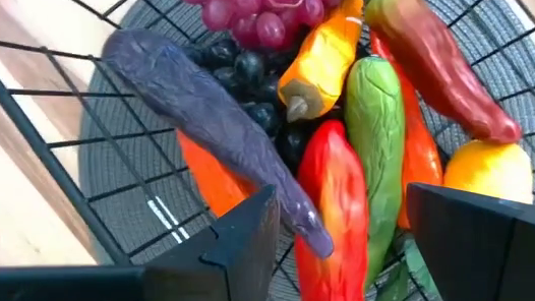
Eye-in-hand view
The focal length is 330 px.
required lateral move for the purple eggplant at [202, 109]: left
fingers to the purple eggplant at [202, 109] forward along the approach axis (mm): 68
